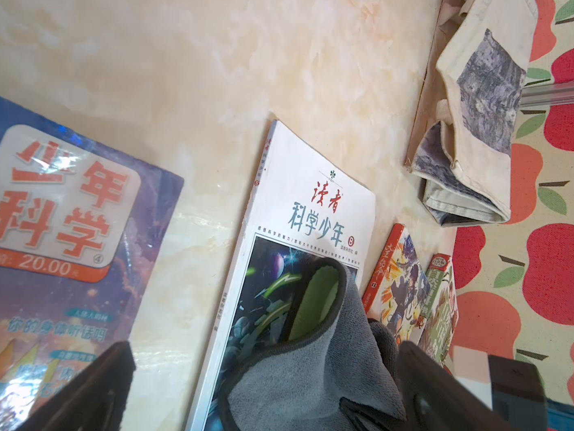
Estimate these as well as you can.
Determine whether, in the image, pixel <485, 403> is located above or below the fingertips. Below
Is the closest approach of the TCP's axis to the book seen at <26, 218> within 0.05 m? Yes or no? No
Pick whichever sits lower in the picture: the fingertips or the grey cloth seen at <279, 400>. The grey cloth seen at <279, 400>
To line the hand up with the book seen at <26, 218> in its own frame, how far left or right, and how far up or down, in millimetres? Left 98 mm; up 30 mm
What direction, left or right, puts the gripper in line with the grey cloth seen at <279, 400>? Right
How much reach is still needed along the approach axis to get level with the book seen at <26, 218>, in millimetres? 34 mm
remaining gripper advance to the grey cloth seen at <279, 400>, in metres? 0.059 m
